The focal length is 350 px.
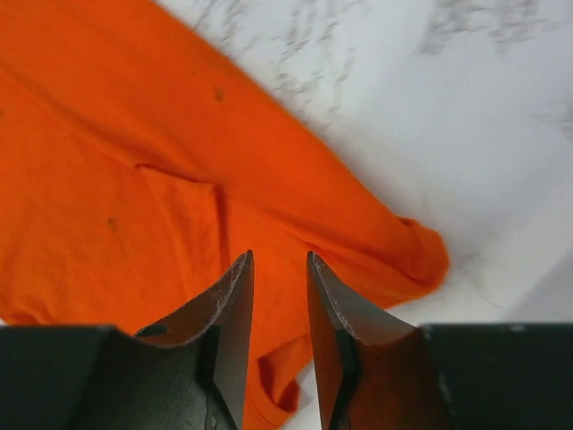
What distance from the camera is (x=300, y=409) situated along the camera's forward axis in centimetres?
27.9

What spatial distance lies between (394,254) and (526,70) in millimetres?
150

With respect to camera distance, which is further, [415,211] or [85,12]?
[85,12]

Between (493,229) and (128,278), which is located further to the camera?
(128,278)

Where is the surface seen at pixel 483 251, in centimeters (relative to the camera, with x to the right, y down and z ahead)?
(13.8, 2.6, 24.5)

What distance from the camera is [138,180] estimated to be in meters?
0.289

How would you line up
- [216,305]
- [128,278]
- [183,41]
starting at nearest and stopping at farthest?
[216,305], [183,41], [128,278]

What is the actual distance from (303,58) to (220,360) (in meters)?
0.239

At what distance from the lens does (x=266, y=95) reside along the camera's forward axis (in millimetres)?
262

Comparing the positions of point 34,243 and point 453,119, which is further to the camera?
point 34,243

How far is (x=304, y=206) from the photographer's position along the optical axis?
0.856 feet

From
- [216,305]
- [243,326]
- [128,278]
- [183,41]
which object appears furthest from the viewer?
[128,278]

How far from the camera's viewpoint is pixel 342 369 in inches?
2.61

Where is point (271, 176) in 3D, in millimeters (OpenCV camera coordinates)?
(-11, -29, 265)

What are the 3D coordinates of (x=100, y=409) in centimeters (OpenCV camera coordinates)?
(-1.8, 1.9, 3.4)

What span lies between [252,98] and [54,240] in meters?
0.218

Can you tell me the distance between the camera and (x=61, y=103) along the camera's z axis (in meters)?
0.298

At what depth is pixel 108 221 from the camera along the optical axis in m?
0.299

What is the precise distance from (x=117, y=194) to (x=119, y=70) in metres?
0.102

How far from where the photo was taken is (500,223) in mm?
242

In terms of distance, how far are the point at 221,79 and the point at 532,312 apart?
0.914 ft

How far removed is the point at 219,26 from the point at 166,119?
0.083 metres

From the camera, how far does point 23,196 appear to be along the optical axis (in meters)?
0.314
